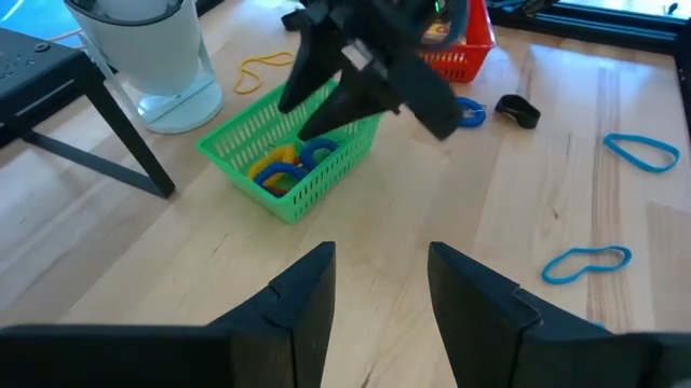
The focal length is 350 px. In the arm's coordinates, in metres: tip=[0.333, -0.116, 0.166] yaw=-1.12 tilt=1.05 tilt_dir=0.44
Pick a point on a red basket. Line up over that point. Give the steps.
Red basket: at (457, 63)
Spot straight below the gripper: (359, 386)
Error right in the picture: about 0.128 m
Error up in the picture: about 0.354 m
Picture right, in the arm's axes = (cos(yaw), sin(yaw)) = (cos(-1.12), sin(-1.12)) = (0.436, -0.900)
Picture up, in the arm's axes = (-sin(yaw), cos(yaw)) = (0.900, 0.436)
Move = error right * picture right + error up * picture up = 0.128 * (0.436, -0.900) + 0.354 * (0.900, 0.436) = (0.374, 0.039) m
New position = tip + move = (0.333, -0.116) + (0.374, 0.039) = (0.707, -0.077) m
Distance to move = sqrt(0.374^2 + 0.039^2) = 0.376 m
Lined up before moving (within 0.02 m)? 0.376 >= 0.02, so no
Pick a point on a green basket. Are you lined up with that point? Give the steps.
Green basket: at (260, 129)
Spot straight below the gripper: (359, 386)
Error right in the picture: about -0.100 m
Error up in the picture: about 0.233 m
Picture right, in the arm's axes = (cos(yaw), sin(yaw)) = (cos(-1.12), sin(-1.12)) = (0.436, -0.900)
Picture up, in the arm's axes = (-sin(yaw), cos(yaw)) = (0.900, 0.436)
Move = error right * picture right + error up * picture up = -0.100 * (0.436, -0.900) + 0.233 * (0.900, 0.436) = (0.166, 0.192) m
New position = tip + move = (0.333, -0.116) + (0.166, 0.192) = (0.499, 0.076) m
Distance to move = sqrt(0.166^2 + 0.192^2) = 0.254 m
Lined up (within 0.02 m)? 0.254 >= 0.02, so no
